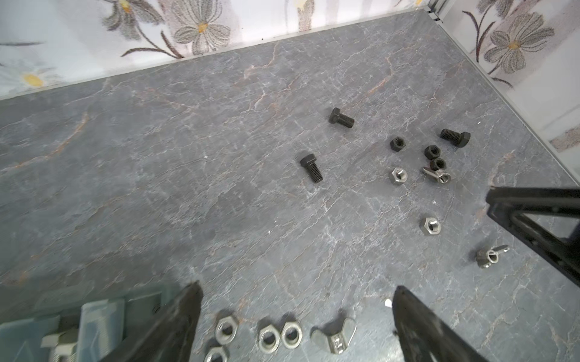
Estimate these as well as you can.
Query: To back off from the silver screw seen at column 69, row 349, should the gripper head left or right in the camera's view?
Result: right
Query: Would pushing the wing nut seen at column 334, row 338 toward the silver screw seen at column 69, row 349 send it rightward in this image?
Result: no
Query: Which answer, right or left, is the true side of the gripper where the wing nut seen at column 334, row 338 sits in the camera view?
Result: right
